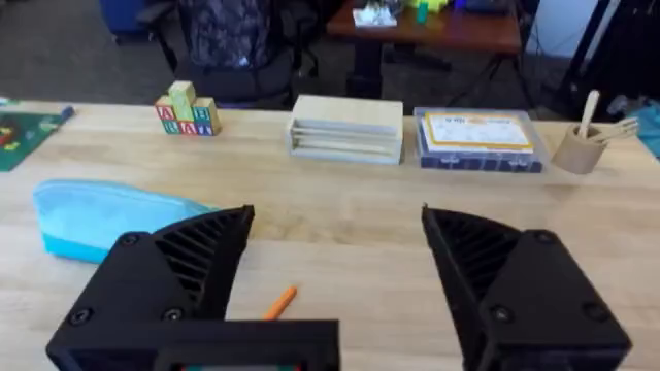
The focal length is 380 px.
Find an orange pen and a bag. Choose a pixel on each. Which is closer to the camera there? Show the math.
Orange pen: at (281, 304), depth: about 41.5 cm
Bag: at (230, 22), depth: about 168.8 cm
Depths: 41.5 < 168.8
Closer: orange pen
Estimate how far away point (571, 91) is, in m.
2.350
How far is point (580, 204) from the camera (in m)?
0.540
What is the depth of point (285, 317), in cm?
41.2
